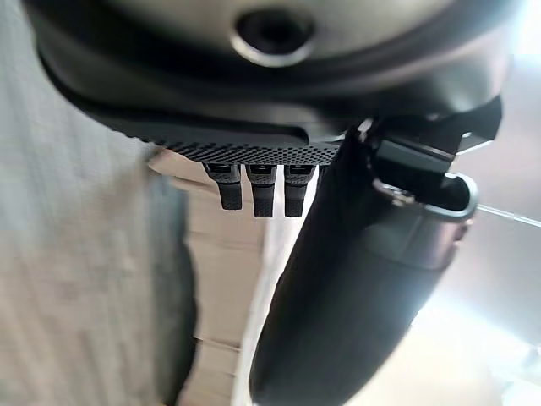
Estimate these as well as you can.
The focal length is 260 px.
**Would you say the spot at [276, 392] or the spot at [83, 179] is farther from the camera? Tell me briefly.**
The spot at [83, 179] is deeper.

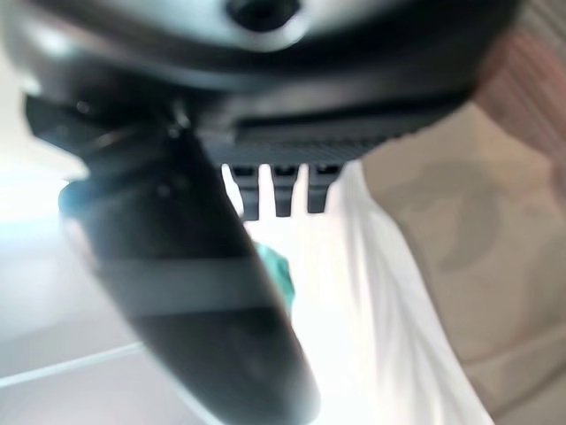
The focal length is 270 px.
**Would you say the spot at [52, 315] or the spot at [370, 289] is farther from the camera? Tell me briefly.**
The spot at [52, 315] is deeper.

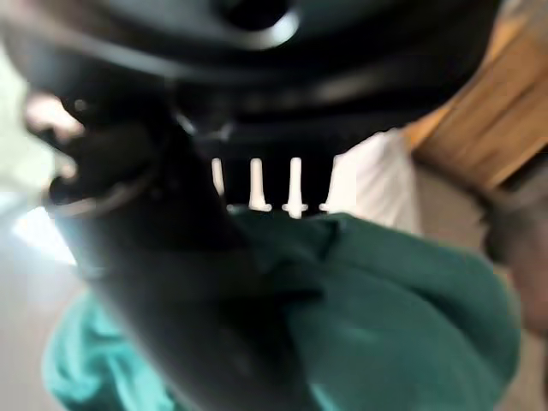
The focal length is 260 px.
**Would you say the spot at [490, 375] or the spot at [421, 241] is farther from the camera? Tell me briefly.**
The spot at [421, 241] is deeper.

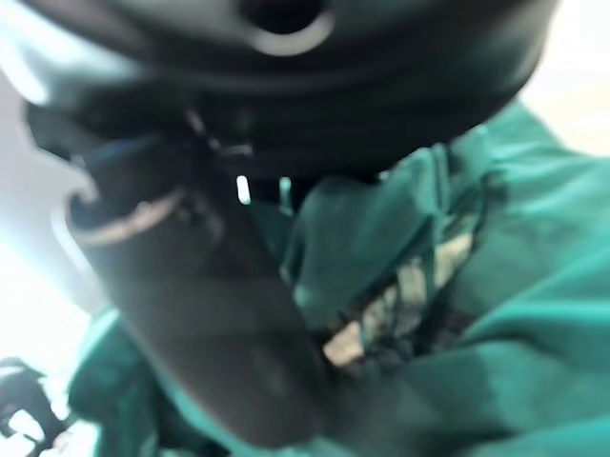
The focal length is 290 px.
**Would you say the spot at [585, 339] or the spot at [446, 256] is farther from the camera? Tell me briefly.**
The spot at [446, 256] is deeper.

